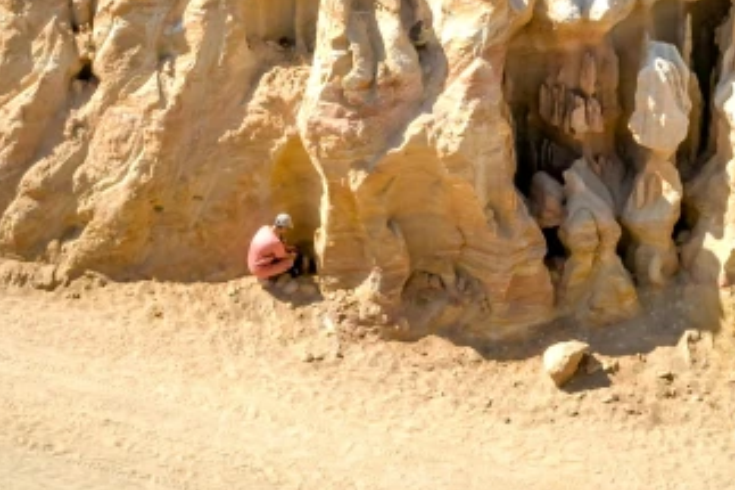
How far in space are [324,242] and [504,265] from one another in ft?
7.08

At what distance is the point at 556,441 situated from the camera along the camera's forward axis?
517 inches

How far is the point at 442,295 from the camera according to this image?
47.9 feet

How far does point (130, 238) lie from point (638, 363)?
20.5 ft

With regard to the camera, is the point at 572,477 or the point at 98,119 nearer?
the point at 572,477

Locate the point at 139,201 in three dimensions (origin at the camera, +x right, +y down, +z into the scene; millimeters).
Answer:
(-2685, -522, 14938)

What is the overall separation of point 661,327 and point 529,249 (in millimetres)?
1843

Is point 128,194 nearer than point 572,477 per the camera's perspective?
No

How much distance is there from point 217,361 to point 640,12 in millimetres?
6448

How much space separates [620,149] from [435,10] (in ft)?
9.50

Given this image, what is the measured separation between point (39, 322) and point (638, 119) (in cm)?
735

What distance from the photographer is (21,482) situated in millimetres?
12062

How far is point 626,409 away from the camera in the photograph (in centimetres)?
1343

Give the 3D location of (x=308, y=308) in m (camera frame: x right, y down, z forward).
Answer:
(-0.69, 0.76, 14.80)

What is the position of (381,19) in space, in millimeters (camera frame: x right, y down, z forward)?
(171, -2618, 14145)

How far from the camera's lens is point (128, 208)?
14.9 meters

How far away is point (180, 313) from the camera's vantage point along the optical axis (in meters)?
14.8

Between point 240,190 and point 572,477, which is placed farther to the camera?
point 240,190

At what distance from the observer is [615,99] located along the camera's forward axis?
14.6 meters

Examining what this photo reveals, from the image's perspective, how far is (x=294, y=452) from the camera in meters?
12.8

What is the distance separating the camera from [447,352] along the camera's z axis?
14.3 m
